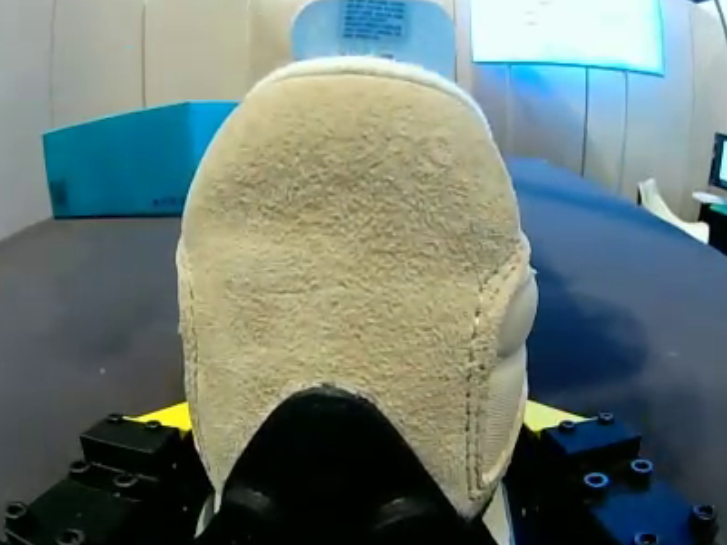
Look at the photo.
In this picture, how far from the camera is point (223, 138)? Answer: 0.06 m or so.
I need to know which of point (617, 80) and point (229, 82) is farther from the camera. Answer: Point (229, 82) is deeper.
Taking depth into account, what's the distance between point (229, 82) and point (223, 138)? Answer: Close to 2.84 m.
